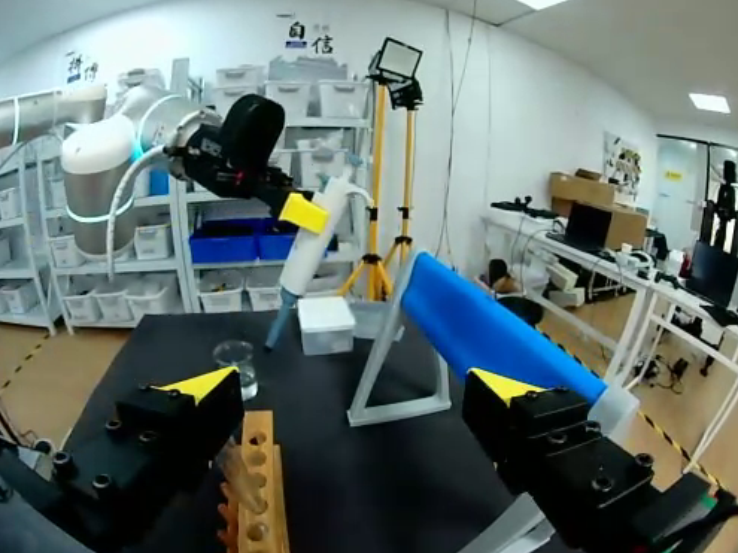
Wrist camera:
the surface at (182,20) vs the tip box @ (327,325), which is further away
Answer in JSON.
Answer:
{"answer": "surface at (182,20)"}
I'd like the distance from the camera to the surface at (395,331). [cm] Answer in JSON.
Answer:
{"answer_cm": 39.1}
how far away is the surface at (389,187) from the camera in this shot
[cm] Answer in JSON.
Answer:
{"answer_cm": 239.0}
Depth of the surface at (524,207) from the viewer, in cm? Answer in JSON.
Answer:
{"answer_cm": 214.2}
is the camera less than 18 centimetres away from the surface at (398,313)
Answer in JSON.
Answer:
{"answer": false}
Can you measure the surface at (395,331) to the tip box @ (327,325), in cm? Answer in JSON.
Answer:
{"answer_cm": 23.3}
